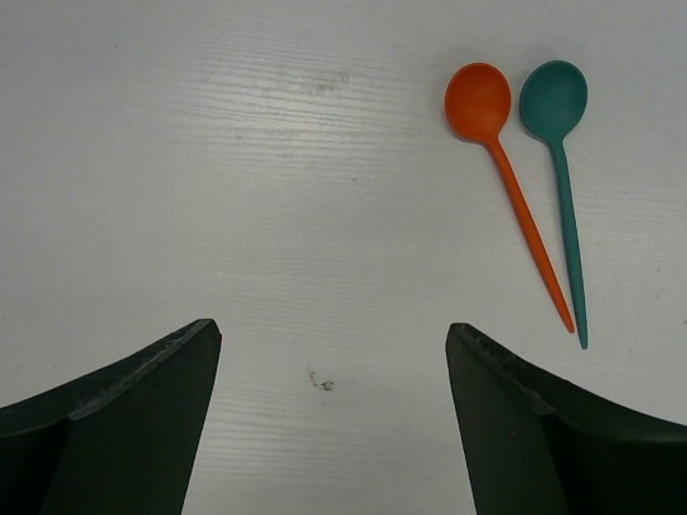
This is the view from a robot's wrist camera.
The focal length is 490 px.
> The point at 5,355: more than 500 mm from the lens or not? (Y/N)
N
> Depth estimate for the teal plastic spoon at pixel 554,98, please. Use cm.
29.1 cm
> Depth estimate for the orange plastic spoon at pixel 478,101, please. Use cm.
28.9 cm
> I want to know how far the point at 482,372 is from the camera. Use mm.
110 mm
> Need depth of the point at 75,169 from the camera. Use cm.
30.2 cm
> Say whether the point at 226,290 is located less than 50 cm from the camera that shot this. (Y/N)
Y
